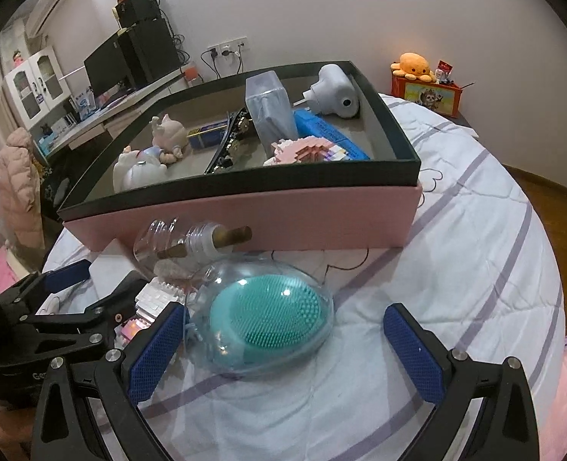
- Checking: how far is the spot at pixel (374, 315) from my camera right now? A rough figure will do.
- Around 10 cm.
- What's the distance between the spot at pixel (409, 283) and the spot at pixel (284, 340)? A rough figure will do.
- About 7 cm apart.
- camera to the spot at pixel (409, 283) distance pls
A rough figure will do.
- The spot at pixel (409, 283) sits about 11 cm away.
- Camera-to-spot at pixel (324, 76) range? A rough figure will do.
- 21 cm, roughly.
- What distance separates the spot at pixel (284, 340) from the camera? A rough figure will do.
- About 9 cm from the camera.
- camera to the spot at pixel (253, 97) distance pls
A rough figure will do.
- The depth is 16 cm.
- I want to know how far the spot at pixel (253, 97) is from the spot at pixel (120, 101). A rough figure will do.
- Around 122 cm.
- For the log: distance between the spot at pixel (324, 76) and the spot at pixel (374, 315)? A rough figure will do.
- Around 23 cm, point to point.
